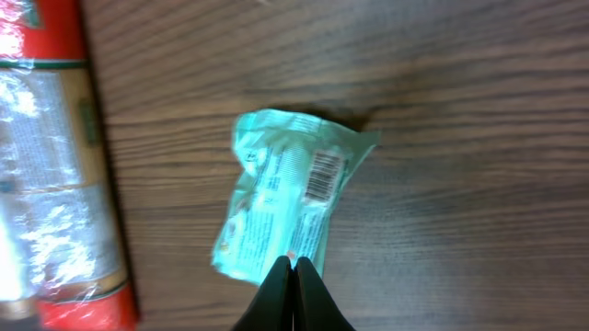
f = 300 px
The true width of the barcode is 13 mm.
The estimated depth of the toilet tissue wipes packet from the camera is 143 mm.
The vector from the toilet tissue wipes packet seen at (301, 154) to the barcode seen at (328, 162) has a length of 13 mm.
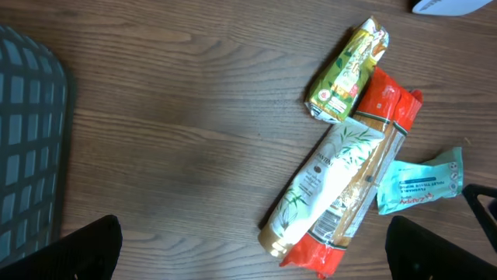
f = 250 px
The estimated depth of the green packet seen at (338, 85) from the camera is 316 mm.
The vector from the red-ended packet seen at (389, 107) to the green packet seen at (338, 85) has a length of 74 mm.
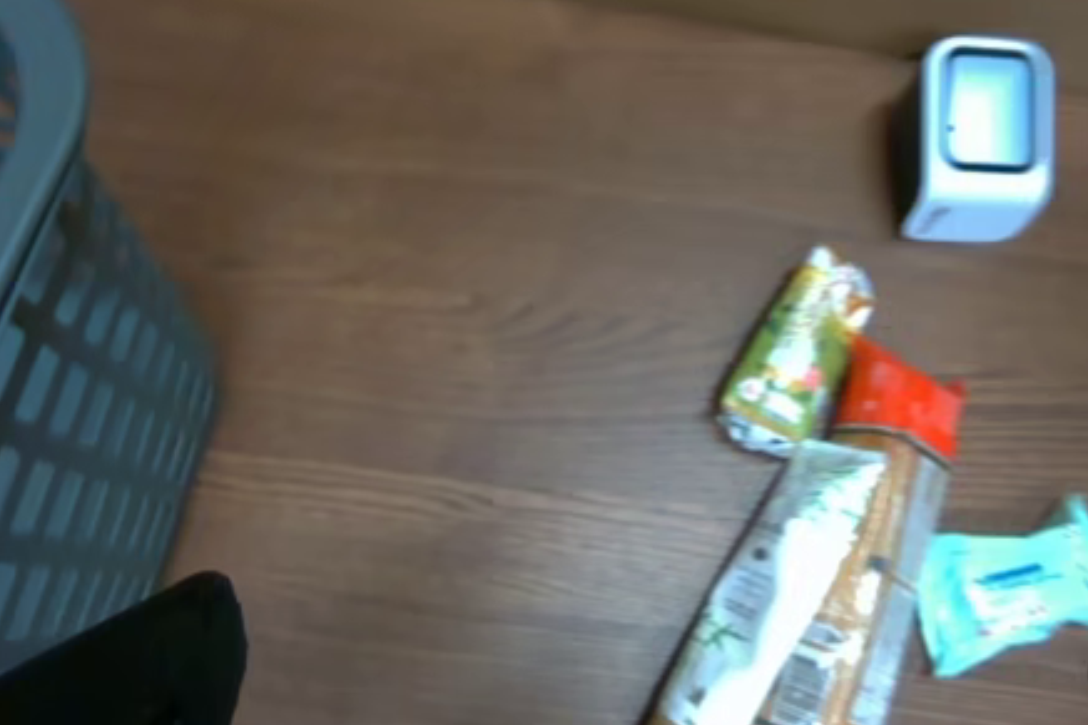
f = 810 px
The estimated depth of the green packet from the camera is 498 mm.
The vector from the basket seen at (36, 364) to the green packet seen at (787, 372) has a length of 369 mm.
